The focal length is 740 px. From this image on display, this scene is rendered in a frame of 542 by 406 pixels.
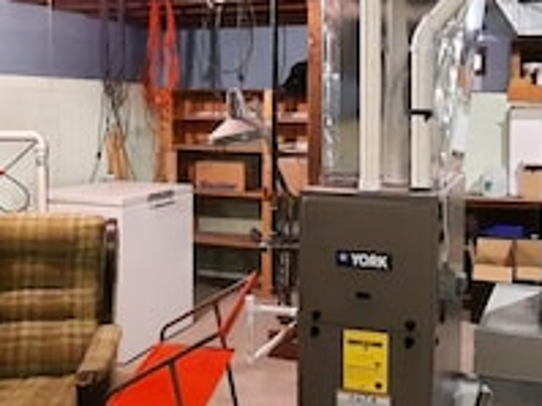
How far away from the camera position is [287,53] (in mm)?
5728

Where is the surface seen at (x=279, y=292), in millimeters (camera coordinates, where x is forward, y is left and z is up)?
(4536, -66, -545)

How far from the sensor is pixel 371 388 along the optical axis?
2.38 meters

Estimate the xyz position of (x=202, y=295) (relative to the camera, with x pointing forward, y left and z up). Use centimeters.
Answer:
(560, 49, -69)

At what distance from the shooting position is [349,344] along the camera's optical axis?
2380 millimetres

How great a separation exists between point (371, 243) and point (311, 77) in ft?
2.81

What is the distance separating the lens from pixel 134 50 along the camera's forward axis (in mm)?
5986

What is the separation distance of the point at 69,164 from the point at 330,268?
9.43 ft

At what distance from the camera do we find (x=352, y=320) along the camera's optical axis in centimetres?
237

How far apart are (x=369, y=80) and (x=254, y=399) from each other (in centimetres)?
185

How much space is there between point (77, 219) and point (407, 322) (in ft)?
4.67

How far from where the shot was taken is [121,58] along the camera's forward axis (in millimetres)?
5724

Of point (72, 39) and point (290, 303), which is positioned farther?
point (72, 39)

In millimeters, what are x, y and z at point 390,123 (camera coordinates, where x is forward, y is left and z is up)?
(2481, -416, 271)

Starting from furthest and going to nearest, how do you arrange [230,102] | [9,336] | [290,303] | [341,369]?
[230,102] → [290,303] → [9,336] → [341,369]

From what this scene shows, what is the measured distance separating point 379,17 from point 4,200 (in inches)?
105

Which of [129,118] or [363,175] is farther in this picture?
[129,118]

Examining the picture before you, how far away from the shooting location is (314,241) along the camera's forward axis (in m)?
2.38

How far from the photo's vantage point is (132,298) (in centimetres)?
412

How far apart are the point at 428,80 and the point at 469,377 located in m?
1.28

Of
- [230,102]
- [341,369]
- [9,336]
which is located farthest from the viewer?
[230,102]

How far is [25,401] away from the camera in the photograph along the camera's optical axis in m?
2.54

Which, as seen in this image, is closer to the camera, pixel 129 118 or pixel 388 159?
pixel 388 159
